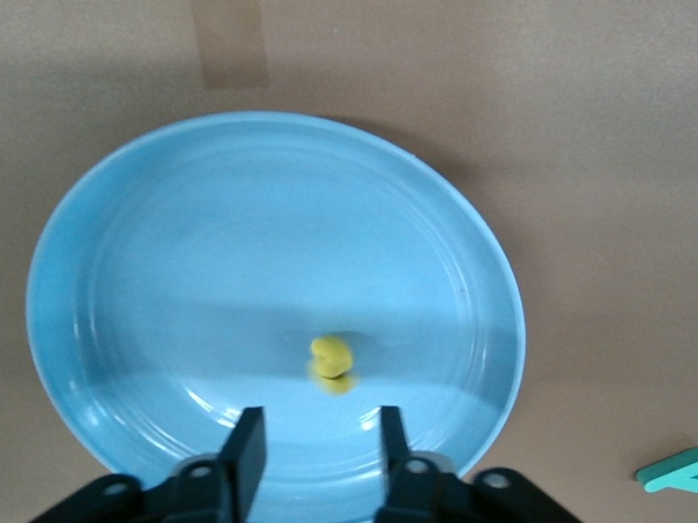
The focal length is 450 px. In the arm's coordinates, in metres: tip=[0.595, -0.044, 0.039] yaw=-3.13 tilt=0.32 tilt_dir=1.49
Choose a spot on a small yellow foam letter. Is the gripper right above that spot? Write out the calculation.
Small yellow foam letter: at (332, 363)
Going straight down, the gripper lands at: (329, 368)
Offset right in the image ≈ 0.002 m
Offset up in the image ≈ 0.003 m
Image right, in the arm's axes = (cos(yaw), sin(yaw)) = (cos(-3.13), sin(-3.13)) = (-1.000, -0.012)
Image up, in the arm's axes = (-sin(yaw), cos(yaw)) = (0.012, -1.000)
Move = offset right × image right + offset up × image up = 0.002 × (-1.000, -0.012) + 0.003 × (0.012, -1.000) = (-0.002, -0.003) m
Target = tip + move = (0.595, -0.044) + (-0.002, -0.003) = (0.593, -0.047) m
Length of the move = √((-0.002)² + (-0.003)²) = 0.004 m
Lined up (within 0.02 m)? 0.004 < 0.02, so yes
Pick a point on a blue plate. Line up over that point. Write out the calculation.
Blue plate: at (150, 268)
Going straight down, the gripper lands at: (329, 368)
Offset right in the image ≈ -0.071 m
Offset up in the image ≈ 0.049 m
Image right, in the arm's axes = (cos(yaw), sin(yaw)) = (cos(-3.13), sin(-3.13)) = (-1.000, -0.012)
Image up, in the arm's axes = (-sin(yaw), cos(yaw)) = (0.012, -1.000)
Move = offset right × image right + offset up × image up = -0.071 × (-1.000, -0.012) + 0.049 × (0.012, -1.000) = (0.072, -0.048) m
Target = tip + move = (0.595, -0.044) + (0.072, -0.048) = (0.667, -0.092) m
Length of the move = √(0.072² + (-0.048)²) = 0.087 m
Lined up already (within 0.02 m)? 0.087 ≥ 0.02, so no
